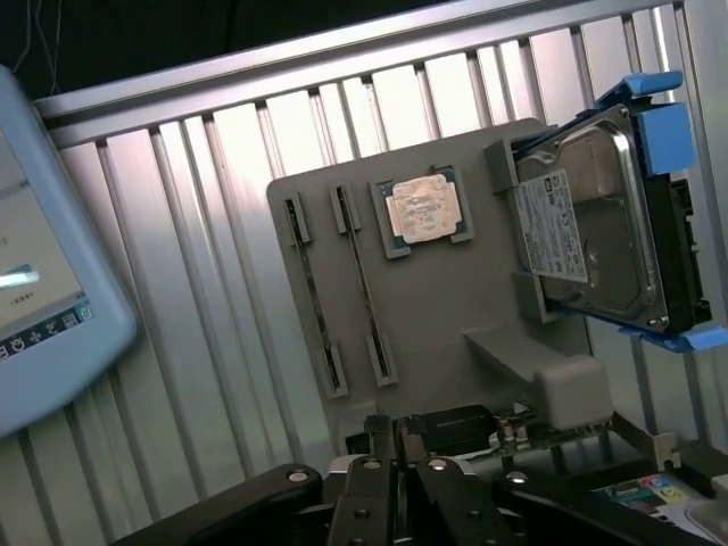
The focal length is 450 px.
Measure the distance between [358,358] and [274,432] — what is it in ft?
0.29

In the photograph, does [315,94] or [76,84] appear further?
[76,84]

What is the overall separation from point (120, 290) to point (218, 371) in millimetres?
91

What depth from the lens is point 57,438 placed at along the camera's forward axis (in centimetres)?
33.8

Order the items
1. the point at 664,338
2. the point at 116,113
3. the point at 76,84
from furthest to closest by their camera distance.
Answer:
the point at 76,84 → the point at 116,113 → the point at 664,338

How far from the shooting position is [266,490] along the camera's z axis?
9.1 centimetres

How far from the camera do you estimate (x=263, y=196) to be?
12.95 inches

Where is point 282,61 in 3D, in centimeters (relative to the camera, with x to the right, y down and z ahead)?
(-5.8, -15.8, 32.4)

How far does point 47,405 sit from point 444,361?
277 mm

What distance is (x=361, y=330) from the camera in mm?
331

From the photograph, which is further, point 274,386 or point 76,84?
point 76,84

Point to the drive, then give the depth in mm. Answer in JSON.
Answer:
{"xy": [593, 217], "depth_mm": 217}

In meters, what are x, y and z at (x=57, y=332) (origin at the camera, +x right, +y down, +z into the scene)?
(-0.205, 0.036, 0.298)

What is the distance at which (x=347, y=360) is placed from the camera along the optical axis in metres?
0.33

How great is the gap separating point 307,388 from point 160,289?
5.19 inches

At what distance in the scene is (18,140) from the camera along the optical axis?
0.957 ft

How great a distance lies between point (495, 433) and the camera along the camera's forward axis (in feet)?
0.90

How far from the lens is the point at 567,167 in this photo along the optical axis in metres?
0.23
